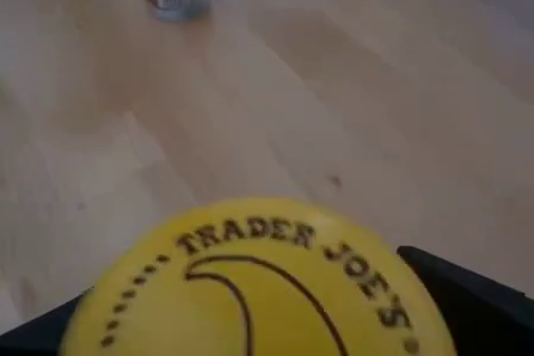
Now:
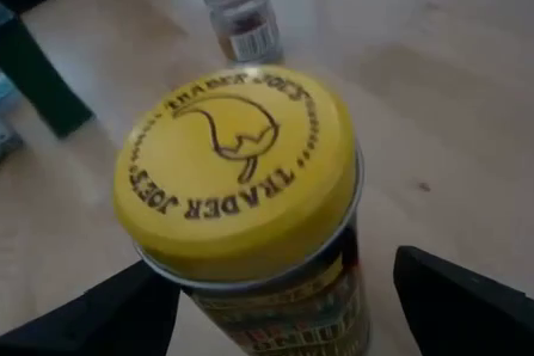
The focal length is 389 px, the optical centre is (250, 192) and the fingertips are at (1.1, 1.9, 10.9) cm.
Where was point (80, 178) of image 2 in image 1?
out of view
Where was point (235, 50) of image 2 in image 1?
out of view
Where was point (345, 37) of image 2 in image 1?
[278, 2]
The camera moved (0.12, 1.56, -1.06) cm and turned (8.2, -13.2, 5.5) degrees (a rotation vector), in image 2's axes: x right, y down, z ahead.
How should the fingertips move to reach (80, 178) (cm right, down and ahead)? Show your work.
Match in image 1: out of view, so can't triangulate
Estimated depth ≈ 25.2 cm
Right of the camera = (x − centre x) × depth / focal length = (80 − 250) × 25.2 / 389 = -11.0 cm
Down from the camera = (y − centre y) × depth / focal length = (178 − 192) × 25.2 / 389 = -0.9 cm
Offset = (right, down, depth) − fingertips = (-11.0, -0.9, 25.2) − (1.1, 1.9, 10.9) = (-12.1, -2.8, 14.3) cm
Between the fingers? no
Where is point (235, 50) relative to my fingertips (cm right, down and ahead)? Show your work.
Match in image 1: out of view, so can't triangulate
Estimated depth ≈ 25.8 cm
Right of the camera = (x − centre x) × depth / focal length = (235 − 250) × 25.8 / 389 = -1.0 cm
Down from the camera = (y − centre y) × depth / focal length = (50 − 192) × 25.8 / 389 = -9.4 cm
Offset = (right, down, depth) − fingertips = (-1.0, -9.4, 25.8) − (1.1, 1.9, 10.9) = (-2.1, -11.3, 14.9) cm
Between the fingers? no
